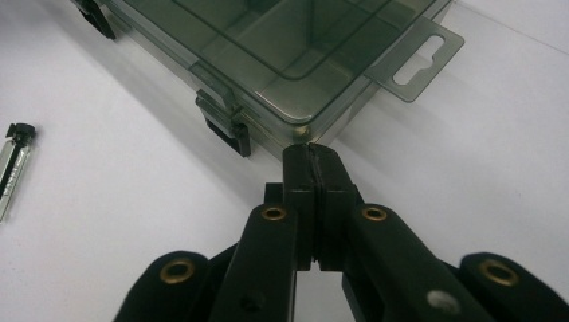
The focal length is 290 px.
What's the 3D distance pixel (110, 188) to the box at (282, 46)? Reply in plain English. Straight line: 10.6 cm.
What's the 3D distance pixel (171, 67) to pixel (391, 295)? Reply in plain English. Straight line: 15.5 cm.
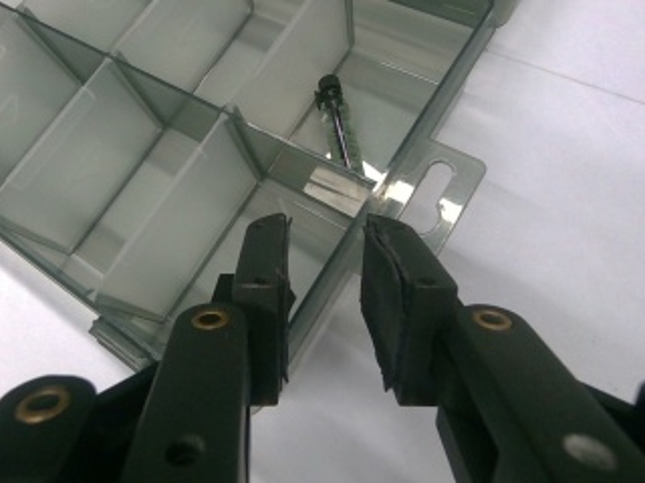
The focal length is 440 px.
What's the 3D distance pixel (549, 274) to the dark metal screw at (339, 125)? Reply in plain English. Straight line: 8.4 cm.
What's the 3D distance pixel (85, 61) to pixel (103, 69)? Reply in plain English. Straight line: 2.6 cm.
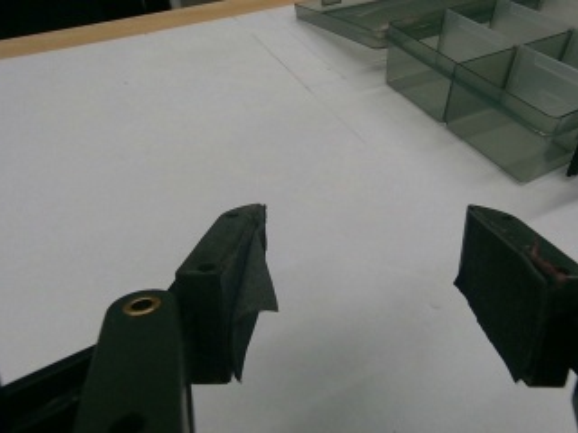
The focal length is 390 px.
What's the 3D distance pixel (4, 334) to the box at (530, 82)? Reply in plain English. Straight line: 28.4 cm.
What's the 3D distance pixel (416, 55) to pixel (219, 161)? Reply in plain English. Straight line: 13.3 cm.
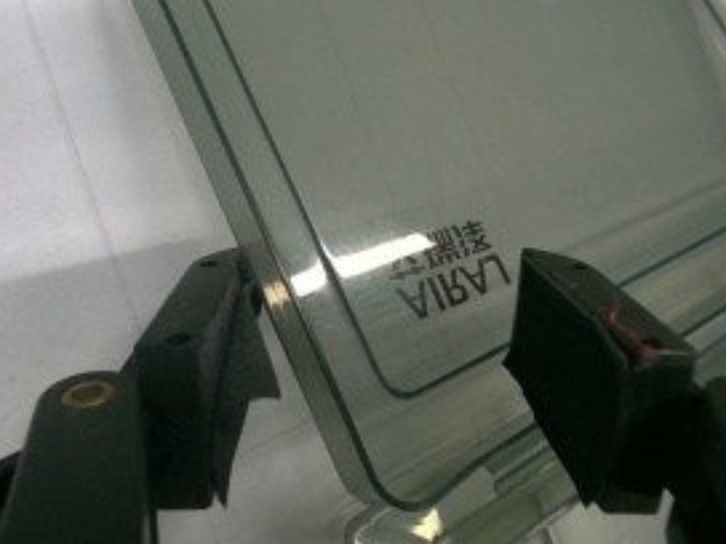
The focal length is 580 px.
What's the 3D distance pixel (313, 401) to the lid at (484, 118)? Reply in plain English. Straight line: 8.5 cm.
What's the 3D distance pixel (132, 180) to pixel (294, 385)? Reply in plain English. Straight line: 4.8 cm.
